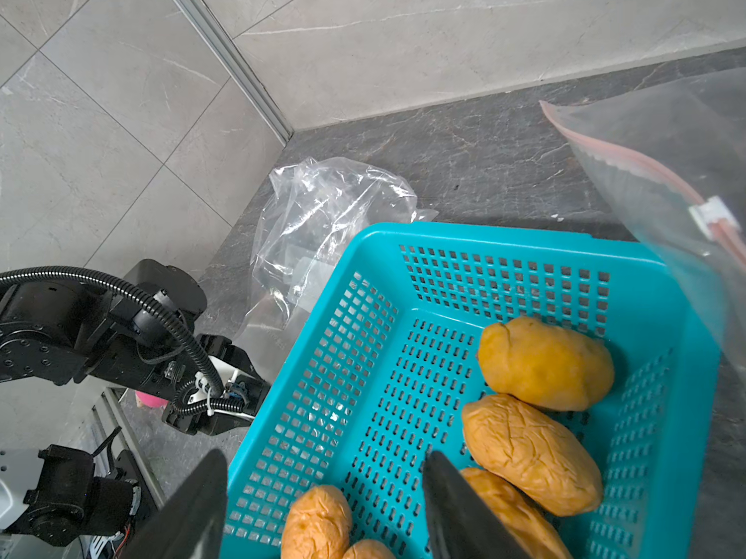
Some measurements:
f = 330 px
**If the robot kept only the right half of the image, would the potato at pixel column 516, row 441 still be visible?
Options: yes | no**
yes

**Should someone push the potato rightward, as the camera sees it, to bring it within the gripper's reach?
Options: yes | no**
no

